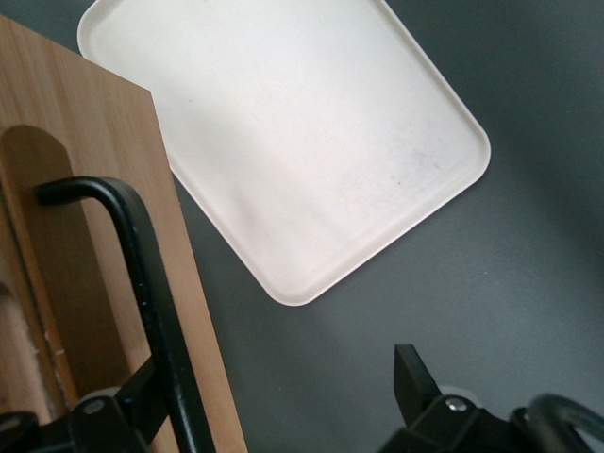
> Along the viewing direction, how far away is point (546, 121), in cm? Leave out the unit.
34.4
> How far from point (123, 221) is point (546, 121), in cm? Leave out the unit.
37.9
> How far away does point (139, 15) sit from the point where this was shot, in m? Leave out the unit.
0.378
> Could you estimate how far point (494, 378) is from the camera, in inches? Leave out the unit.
15.1
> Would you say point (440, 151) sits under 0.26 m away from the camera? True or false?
false
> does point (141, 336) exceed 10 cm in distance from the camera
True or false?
true
